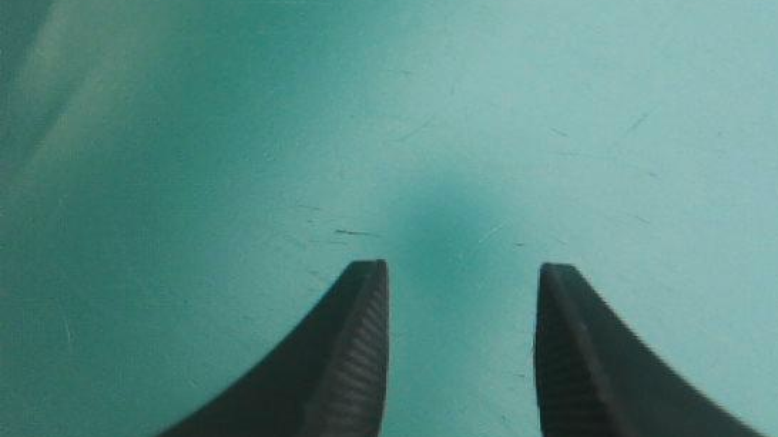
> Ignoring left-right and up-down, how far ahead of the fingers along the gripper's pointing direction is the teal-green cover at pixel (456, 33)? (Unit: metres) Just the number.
0.228
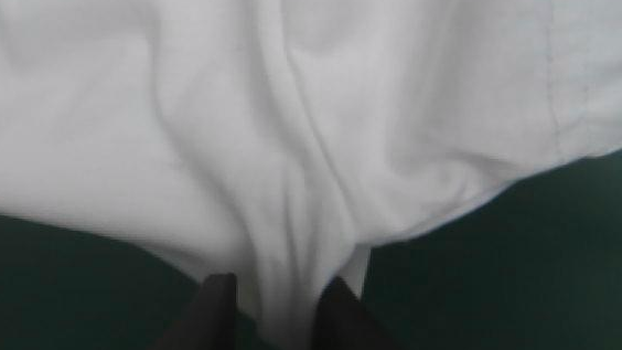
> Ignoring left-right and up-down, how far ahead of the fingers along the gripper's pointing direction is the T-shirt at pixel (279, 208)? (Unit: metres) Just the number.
0.010
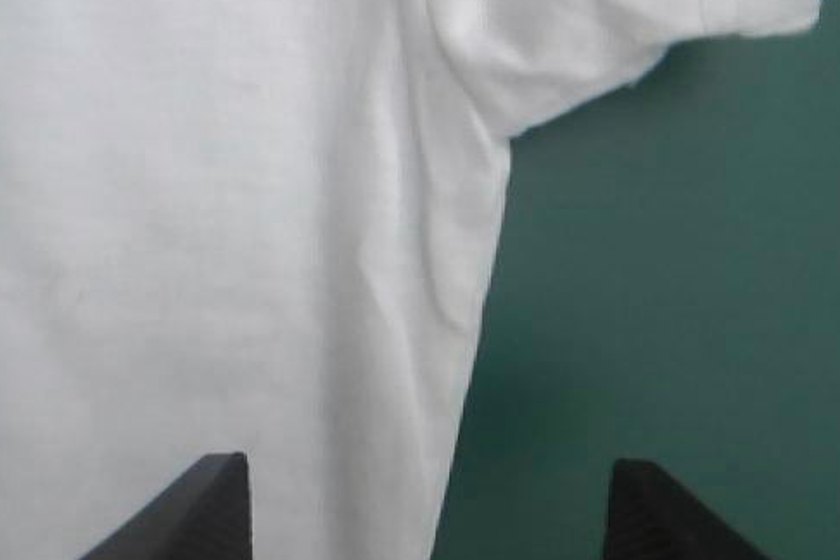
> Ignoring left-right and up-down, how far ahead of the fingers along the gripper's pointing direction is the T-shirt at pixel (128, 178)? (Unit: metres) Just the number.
0.078
